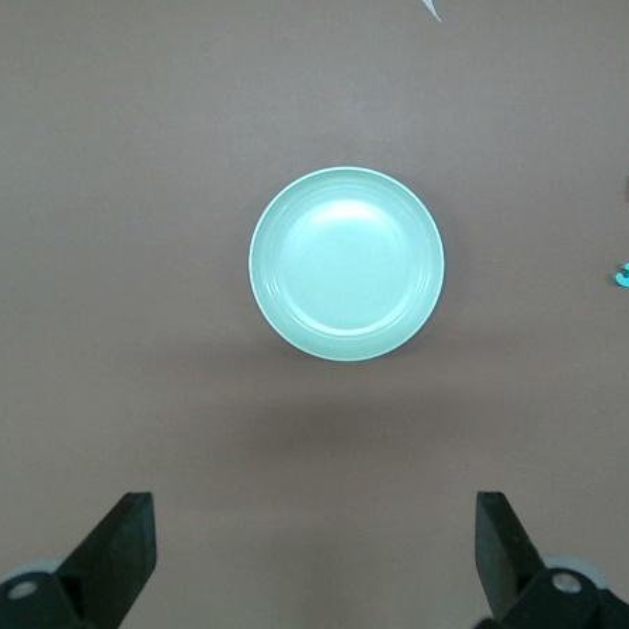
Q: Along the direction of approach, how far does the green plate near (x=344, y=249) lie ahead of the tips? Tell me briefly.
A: Approximately 41.3 centimetres.
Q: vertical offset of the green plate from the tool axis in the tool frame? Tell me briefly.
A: Estimate: 7.7 centimetres up.
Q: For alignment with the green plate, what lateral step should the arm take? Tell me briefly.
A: From here, 0.3 centimetres right.
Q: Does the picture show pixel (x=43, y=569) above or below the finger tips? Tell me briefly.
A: Pixel (x=43, y=569) appears below the finger tips in the picture.
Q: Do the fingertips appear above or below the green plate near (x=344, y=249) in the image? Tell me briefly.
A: The fingertips appear below the green plate near (x=344, y=249) in the image.
